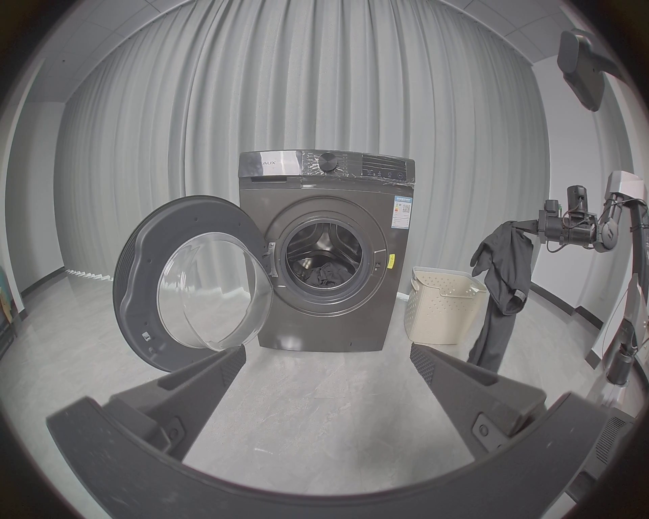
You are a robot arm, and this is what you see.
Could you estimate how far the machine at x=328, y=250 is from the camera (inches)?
36.5 inches
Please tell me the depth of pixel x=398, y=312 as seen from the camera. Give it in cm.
110.0 centimeters
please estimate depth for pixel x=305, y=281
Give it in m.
0.829 meters
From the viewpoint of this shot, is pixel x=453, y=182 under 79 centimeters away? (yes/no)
no
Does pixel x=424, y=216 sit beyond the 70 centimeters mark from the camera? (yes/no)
yes
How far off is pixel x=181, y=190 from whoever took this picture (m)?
0.943 meters
